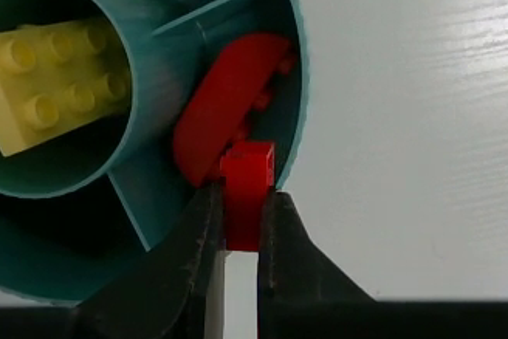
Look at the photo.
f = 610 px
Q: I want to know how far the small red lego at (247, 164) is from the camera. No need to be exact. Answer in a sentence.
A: The distance between the lens and the small red lego at (247, 164) is 14 centimetres.
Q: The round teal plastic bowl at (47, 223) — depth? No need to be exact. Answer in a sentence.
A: Along the camera's viewing axis, the round teal plastic bowl at (47, 223) is 23 centimetres out.
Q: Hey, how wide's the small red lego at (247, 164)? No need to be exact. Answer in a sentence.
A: The physical width of the small red lego at (247, 164) comes out to 1 centimetre.
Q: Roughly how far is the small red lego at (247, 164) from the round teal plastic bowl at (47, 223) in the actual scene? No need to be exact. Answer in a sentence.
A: Going straight from the small red lego at (247, 164) to the round teal plastic bowl at (47, 223) covers 13 centimetres.
